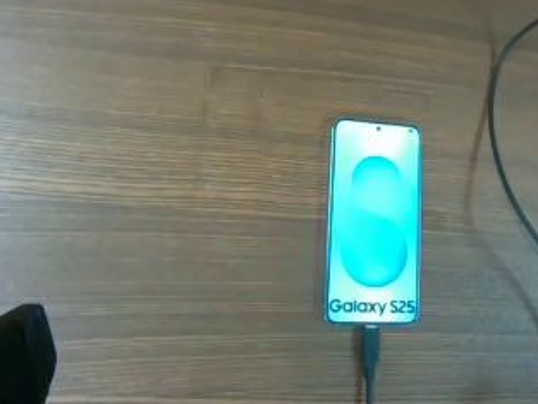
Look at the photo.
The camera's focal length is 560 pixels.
> Someone directly in front of the camera, looking back at it, wants to face the phone. Should they turn left or right?
A) right B) left
B
> Sharing only one half of the picture, left or right, which half would mostly leave out the phone?
A) left B) right
A
